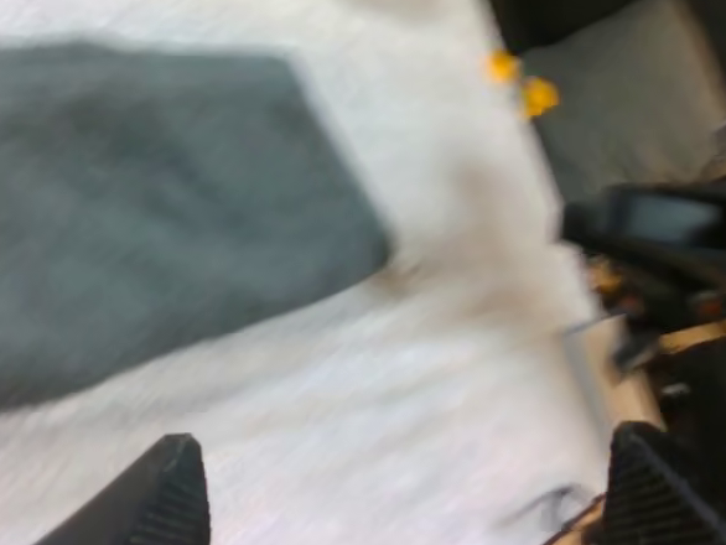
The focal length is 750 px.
Can you tell how far pixel (x=686, y=510) is from the camera?
Answer: 8.2 cm.
Which of these two is further from the camera: pixel (x=703, y=161), pixel (x=191, y=325)?
Answer: Pixel (x=703, y=161).
Say the depth of pixel (x=532, y=522).
Answer: 50.9 cm.
What distance is pixel (x=690, y=152) from the camera at?
Answer: 120.6 cm.
